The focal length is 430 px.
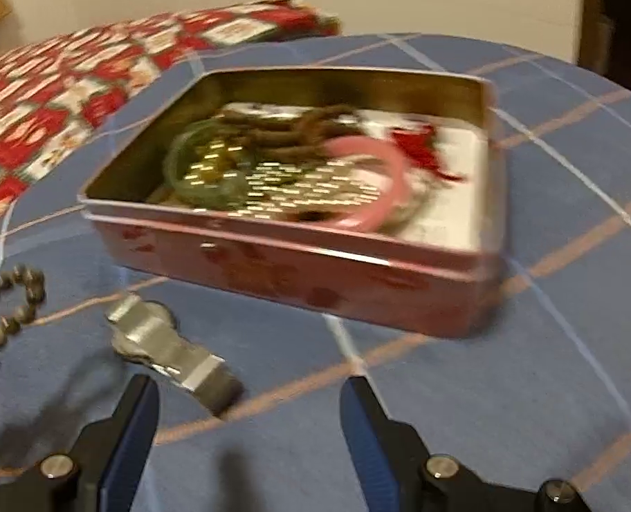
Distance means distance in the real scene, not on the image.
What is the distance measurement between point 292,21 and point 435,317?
518 millimetres

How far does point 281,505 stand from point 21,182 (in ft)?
1.182

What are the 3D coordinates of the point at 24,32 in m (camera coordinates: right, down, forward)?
(-1.508, -1.269, 1.667)

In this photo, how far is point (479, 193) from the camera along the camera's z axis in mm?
210

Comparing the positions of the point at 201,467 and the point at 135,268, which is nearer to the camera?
the point at 201,467

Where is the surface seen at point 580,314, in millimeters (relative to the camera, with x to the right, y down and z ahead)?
(123, 24, 165)

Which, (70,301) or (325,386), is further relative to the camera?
(70,301)

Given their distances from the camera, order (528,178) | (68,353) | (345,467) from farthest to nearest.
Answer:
(528,178) → (68,353) → (345,467)

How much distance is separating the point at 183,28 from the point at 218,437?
54.8 cm

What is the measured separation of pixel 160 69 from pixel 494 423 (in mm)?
458

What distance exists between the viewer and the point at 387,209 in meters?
0.199

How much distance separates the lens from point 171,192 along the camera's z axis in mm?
256

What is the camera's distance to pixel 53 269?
0.719 feet

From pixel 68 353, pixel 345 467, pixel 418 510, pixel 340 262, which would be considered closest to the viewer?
pixel 418 510

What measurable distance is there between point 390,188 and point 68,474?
0.593 feet

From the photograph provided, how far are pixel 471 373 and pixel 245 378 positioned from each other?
0.302 ft

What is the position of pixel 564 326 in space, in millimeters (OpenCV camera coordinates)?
(112, 29, 163)

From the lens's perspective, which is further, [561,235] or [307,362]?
[561,235]

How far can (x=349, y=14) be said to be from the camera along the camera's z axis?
1.348m

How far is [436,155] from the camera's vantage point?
0.240 m

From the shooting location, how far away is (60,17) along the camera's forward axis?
70.06 inches

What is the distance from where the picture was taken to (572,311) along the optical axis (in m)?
0.167

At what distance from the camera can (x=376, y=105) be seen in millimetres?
269
